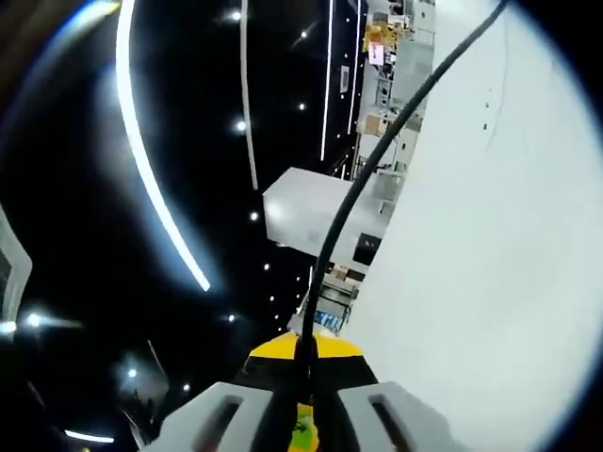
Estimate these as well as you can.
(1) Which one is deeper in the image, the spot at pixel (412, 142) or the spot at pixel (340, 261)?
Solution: The spot at pixel (340, 261)
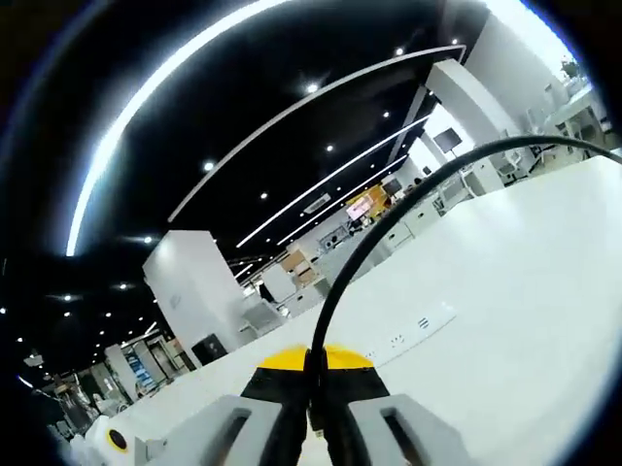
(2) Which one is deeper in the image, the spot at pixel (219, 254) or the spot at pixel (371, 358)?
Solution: The spot at pixel (219, 254)
